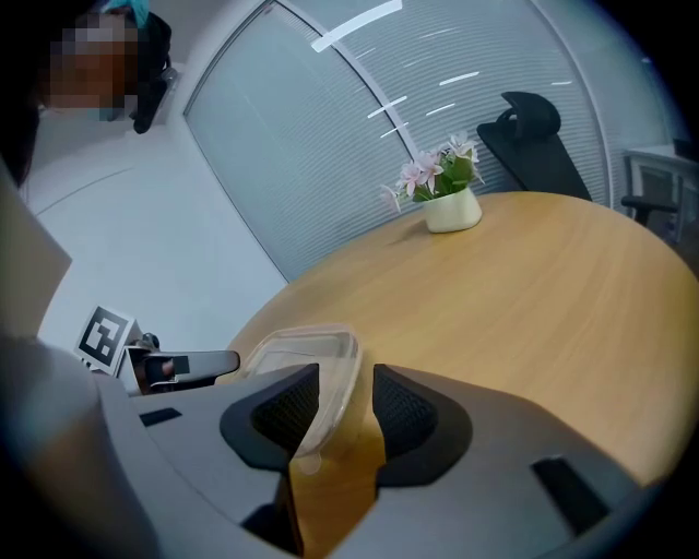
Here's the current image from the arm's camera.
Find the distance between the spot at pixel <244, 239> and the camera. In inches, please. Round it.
40 inches
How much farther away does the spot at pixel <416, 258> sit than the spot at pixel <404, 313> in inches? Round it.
4 inches
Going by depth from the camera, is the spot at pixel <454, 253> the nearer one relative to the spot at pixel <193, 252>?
Yes
